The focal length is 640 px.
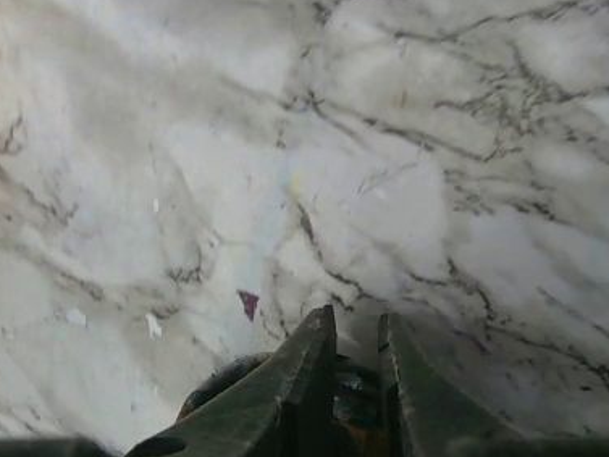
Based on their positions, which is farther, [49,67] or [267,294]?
[49,67]

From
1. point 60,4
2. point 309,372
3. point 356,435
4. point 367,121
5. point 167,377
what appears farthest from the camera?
point 167,377

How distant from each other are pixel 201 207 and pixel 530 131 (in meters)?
0.093

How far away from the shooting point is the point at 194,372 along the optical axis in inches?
8.04

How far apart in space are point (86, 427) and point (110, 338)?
0.057 metres

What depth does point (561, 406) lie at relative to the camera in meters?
0.130

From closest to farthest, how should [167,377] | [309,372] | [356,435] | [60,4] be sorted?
[309,372]
[356,435]
[60,4]
[167,377]

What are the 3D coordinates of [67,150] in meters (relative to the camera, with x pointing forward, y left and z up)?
(0.202, 0.071, 0.023)

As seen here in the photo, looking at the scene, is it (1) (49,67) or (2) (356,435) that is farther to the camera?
(1) (49,67)

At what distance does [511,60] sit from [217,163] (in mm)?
81

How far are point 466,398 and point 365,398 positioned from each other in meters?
0.068

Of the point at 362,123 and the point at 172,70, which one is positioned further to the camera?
the point at 172,70

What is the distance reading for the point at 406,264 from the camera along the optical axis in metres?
0.141

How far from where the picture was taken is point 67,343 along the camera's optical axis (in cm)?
24.4

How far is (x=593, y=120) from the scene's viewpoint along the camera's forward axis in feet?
0.350

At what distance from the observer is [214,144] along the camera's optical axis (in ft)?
0.538

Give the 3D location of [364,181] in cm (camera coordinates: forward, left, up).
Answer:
(14.1, -1.3, 1.0)

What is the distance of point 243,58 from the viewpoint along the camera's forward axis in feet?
0.489

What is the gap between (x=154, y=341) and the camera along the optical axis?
0.211m

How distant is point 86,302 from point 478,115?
0.159m

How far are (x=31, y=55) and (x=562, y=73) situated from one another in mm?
154

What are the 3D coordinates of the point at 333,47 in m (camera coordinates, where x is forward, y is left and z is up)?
(0.134, -0.006, 0.038)

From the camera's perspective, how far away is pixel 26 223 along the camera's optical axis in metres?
0.231
